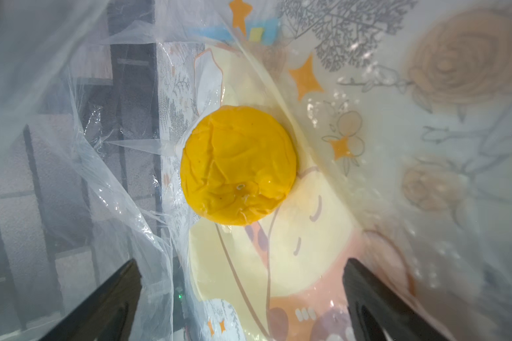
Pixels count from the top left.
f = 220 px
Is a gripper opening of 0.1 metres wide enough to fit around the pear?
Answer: Yes
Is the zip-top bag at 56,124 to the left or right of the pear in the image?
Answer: Left
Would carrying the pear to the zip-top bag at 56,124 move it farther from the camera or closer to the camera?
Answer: Farther
